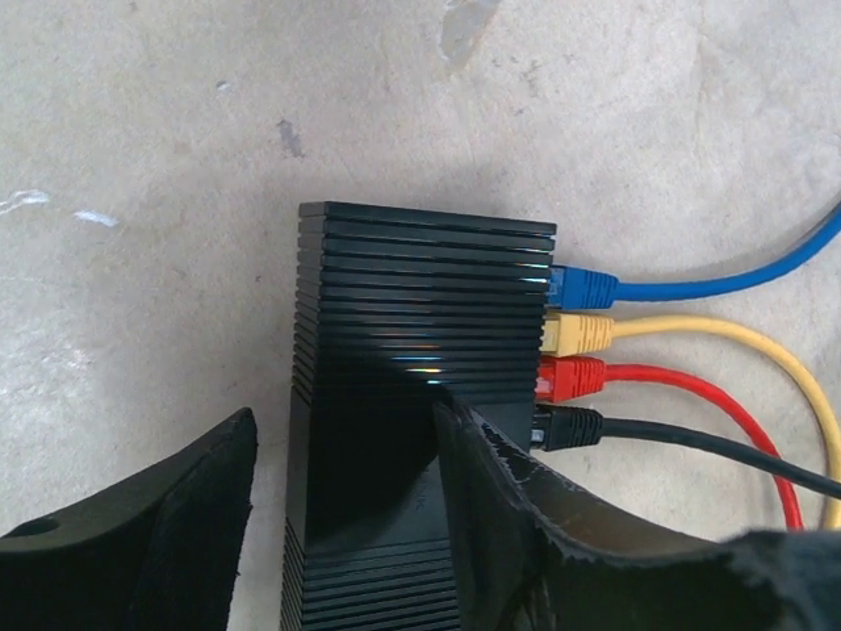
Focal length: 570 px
The sideways correction needed to align the end effector with the red plug at 569,375 is 2.5 in right.
The range from the camera to the yellow plug at 577,334 is 6.9 in.
The sideways correction needed to align the end effector with the ribbed black box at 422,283 is 0.7 in right.
The along-axis distance from the fingertips to the ribbed black box works out to 0.8 in.
Along the tool axis, the red plug at 569,375 sits beyond the tool tip by 0.9 in.
